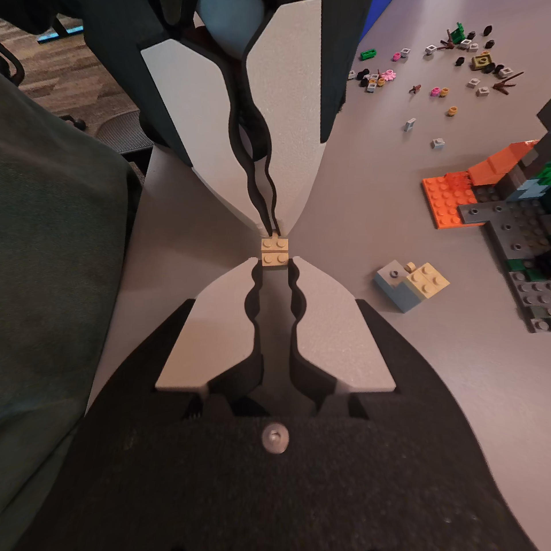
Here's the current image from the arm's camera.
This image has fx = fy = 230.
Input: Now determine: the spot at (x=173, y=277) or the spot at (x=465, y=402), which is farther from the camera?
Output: The spot at (x=173, y=277) is further.
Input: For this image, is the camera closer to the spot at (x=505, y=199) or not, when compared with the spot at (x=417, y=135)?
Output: Yep
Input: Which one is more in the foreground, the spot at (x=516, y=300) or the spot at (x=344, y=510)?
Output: The nearer one is the spot at (x=344, y=510).
